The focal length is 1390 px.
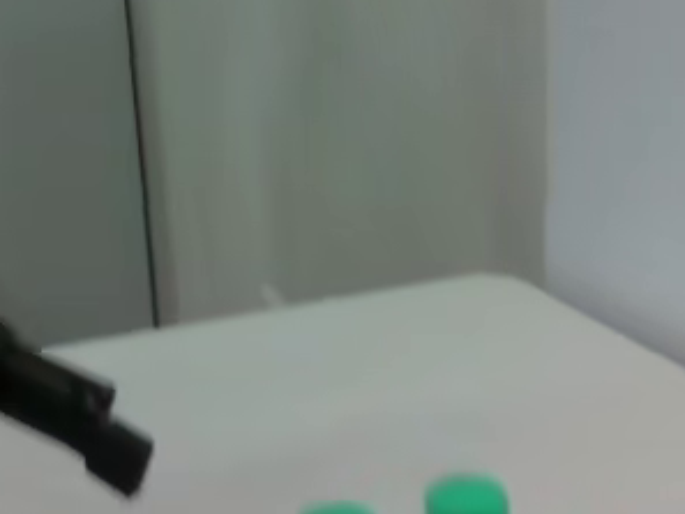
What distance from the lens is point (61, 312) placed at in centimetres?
213.8

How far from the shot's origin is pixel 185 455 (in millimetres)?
685

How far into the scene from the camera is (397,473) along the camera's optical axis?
0.67 meters

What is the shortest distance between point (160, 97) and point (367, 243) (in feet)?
1.92

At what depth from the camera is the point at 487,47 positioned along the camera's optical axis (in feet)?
3.93

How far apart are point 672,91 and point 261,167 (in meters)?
0.97

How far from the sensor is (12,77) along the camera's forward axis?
1982mm

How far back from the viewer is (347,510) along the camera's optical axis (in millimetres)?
368

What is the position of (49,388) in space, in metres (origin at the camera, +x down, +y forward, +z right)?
(0.040, 0.423, -0.089)

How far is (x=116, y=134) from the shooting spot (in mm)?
2042

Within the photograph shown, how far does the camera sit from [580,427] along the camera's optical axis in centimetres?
71.1

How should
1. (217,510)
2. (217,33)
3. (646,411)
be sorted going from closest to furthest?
1. (217,510)
2. (646,411)
3. (217,33)

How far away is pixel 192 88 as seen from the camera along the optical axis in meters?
1.83

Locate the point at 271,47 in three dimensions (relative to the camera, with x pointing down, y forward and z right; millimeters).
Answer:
(-239, 1579, -80)

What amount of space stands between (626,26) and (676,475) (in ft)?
0.82

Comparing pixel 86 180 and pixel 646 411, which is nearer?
pixel 646 411

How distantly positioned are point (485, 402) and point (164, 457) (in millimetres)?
171

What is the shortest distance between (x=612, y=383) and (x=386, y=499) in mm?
171

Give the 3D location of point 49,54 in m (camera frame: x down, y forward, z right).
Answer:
(-0.293, 1.978, -0.422)

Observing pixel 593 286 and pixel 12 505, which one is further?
pixel 593 286

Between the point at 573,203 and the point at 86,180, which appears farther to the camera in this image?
the point at 86,180

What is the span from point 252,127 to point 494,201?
51.5 cm

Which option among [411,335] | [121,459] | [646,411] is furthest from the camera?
[411,335]
